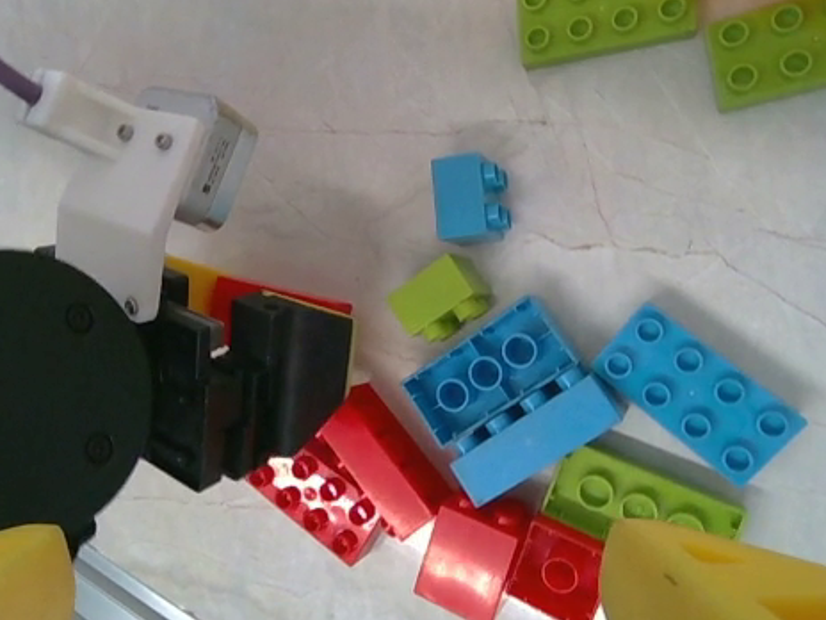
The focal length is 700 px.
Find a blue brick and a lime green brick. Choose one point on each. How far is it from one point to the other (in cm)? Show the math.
Blue brick: pixel (689, 389), depth: about 24.4 cm
Lime green brick: pixel (625, 6), depth: about 26.3 cm
Difference in the image plane: about 14.3 cm
Depth difference = 26.3 - 24.4 = 1.9 cm
Distance = sqrt(difference in the image plane^2 + depth difference^2) = sqrt(14.3^2 + 1.9^2) = 14.4 cm
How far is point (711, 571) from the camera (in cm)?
7.4
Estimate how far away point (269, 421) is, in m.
0.250
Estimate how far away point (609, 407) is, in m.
0.244
